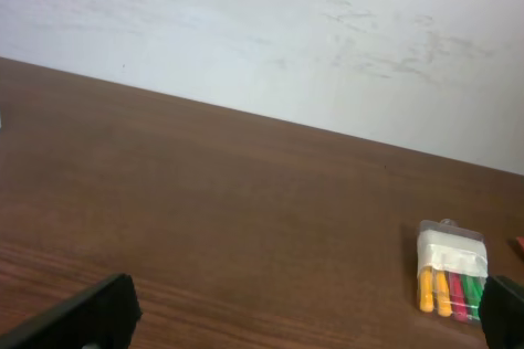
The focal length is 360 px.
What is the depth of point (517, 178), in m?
0.621
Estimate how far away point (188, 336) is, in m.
0.258
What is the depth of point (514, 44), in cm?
53.9
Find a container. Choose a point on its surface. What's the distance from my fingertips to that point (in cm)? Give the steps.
Where the fingertips would meet: at (304, 291), depth ≈ 9.5 cm
Container: at (452, 267), depth ≈ 33.3 cm
Forward = object depth − fingertip depth = 33.3 − 9.5 = 23.8 cm
Right of the fingertips ≈ 13.8 cm
Down from the fingertips ≈ 6.6 cm
Total distance = √(forward² + right² + down²) = √(23.8² + 13.8² + 6.6²) = 28.3 cm
